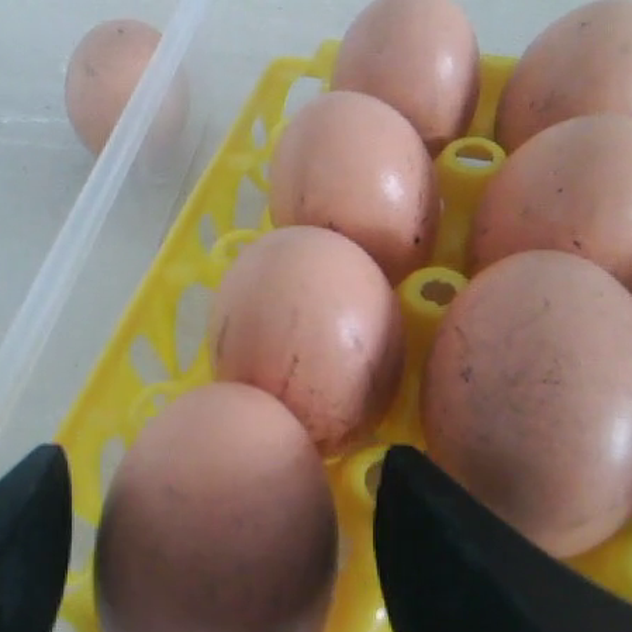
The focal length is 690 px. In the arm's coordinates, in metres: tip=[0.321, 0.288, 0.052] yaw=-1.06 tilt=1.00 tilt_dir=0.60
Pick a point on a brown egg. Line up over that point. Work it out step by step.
Brown egg: pixel (218, 542)
Where the gripper would land: (227, 492)
Error right in the image ≈ 0.001 m
Error up in the image ≈ -0.013 m
Image right, in the arm's axes = (cos(yaw), sin(yaw)) = (cos(-1.06), sin(-1.06)) = (0.489, -0.872)
Image up, in the arm's axes = (-sin(yaw), cos(yaw)) = (0.872, 0.489)
Move = error right · image right + error up · image up = 0.001 · (0.489, -0.872) + (-0.013) · (0.872, 0.489) = (-0.011, -0.007) m
Target = tip + move = (0.321, 0.288) + (-0.011, -0.007) = (0.310, 0.281) m
Length of the move = √((-0.011)² + (-0.007)²) = 0.013 m
Lined up to begin with (within 0.02 m)? 0.013 < 0.02, so yes
